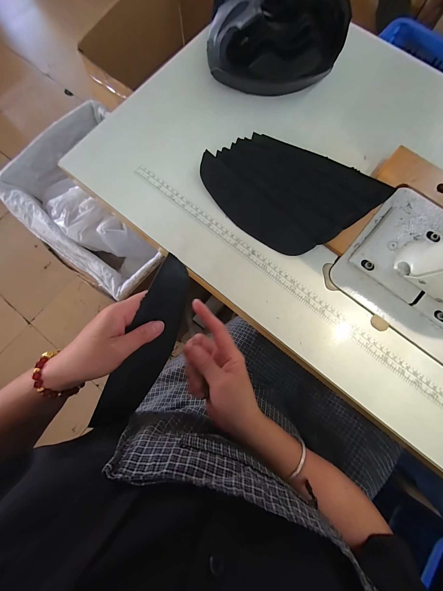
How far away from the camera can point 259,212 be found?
1.208 feet

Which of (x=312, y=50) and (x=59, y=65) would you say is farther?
(x=59, y=65)

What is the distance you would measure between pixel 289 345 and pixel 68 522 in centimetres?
27.5

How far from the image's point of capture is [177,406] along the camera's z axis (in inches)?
15.74

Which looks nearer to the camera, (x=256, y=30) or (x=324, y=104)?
(x=256, y=30)

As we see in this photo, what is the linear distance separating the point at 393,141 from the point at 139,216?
431 mm

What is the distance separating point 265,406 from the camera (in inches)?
16.90

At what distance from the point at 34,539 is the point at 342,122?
2.021 ft

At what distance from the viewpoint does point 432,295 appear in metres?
0.343

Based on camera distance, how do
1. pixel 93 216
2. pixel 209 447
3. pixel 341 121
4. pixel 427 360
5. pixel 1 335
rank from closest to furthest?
pixel 209 447, pixel 427 360, pixel 341 121, pixel 93 216, pixel 1 335

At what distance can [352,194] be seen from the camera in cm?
35.0

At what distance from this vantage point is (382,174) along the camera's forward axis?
1.232 feet

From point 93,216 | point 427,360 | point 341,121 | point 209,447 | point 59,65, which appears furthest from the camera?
point 59,65

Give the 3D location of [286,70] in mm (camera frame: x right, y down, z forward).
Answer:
(92, -321, 365)

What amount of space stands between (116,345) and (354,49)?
0.611 meters

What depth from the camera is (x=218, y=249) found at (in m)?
0.379

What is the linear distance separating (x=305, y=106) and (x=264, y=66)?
0.114m

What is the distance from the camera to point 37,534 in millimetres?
156

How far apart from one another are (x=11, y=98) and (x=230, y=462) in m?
1.993

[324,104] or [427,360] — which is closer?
[427,360]

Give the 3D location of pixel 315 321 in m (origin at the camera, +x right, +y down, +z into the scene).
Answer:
(0.130, 0.036, 0.355)

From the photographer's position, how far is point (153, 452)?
0.731 feet

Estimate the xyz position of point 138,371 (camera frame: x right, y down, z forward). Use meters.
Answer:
(-0.096, 0.088, 0.295)
